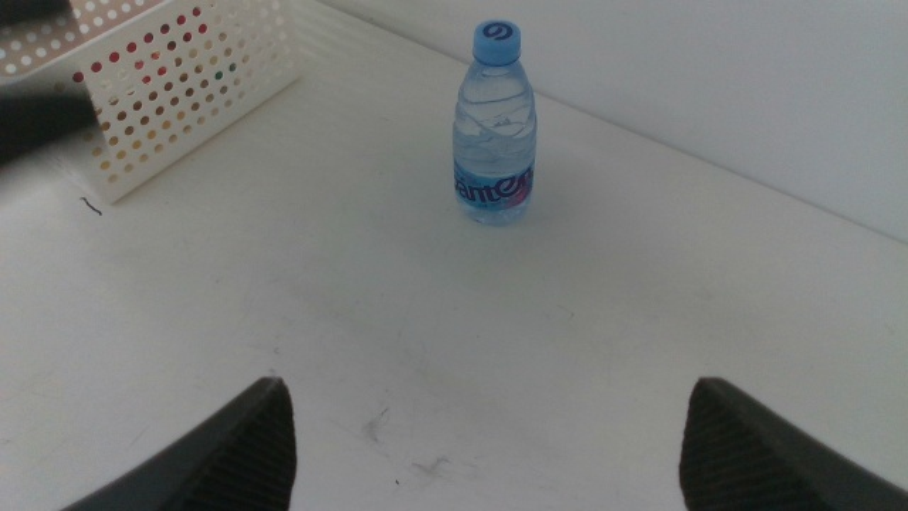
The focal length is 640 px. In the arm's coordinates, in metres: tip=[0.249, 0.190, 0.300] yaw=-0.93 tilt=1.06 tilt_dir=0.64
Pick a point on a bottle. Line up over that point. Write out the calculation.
Bottle: pixel (495, 129)
Going straight down, the gripper lands: below the picture
Error right in the picture ≈ 0.021 m
Error up in the picture ≈ 0.315 m
Picture right, in the arm's axes = (cos(yaw), sin(yaw)) = (cos(-0.93), sin(-0.93)) = (0.598, -0.802)
Picture up, in the arm's axes = (-sin(yaw), cos(yaw)) = (0.802, 0.598)
Move = error right × picture right + error up × picture up = 0.021 × (0.598, -0.802) + 0.315 × (0.802, 0.598) = (0.265, 0.172) m
Target = tip + move = (0.249, 0.190) + (0.265, 0.172) = (0.514, 0.362) m
Distance to move = √(0.265² + 0.172²) = 0.316 m
Already lined up (within 0.02 m)? 0.316 ≥ 0.02, so no
